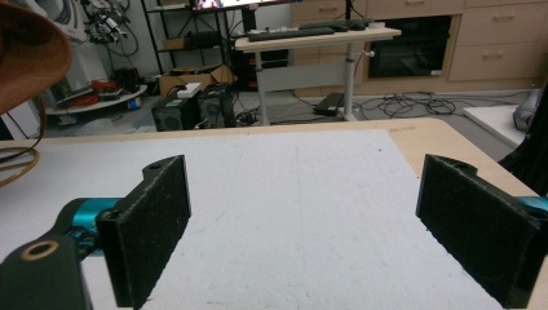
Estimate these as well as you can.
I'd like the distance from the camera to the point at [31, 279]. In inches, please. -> 1.9 inches.
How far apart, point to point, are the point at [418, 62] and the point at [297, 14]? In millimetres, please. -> 1131 millimetres.
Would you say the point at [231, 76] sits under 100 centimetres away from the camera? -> No.
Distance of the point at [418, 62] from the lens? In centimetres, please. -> 245.3 centimetres.
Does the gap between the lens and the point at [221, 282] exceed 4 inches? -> Yes.
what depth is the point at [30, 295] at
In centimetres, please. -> 4.6 centimetres.
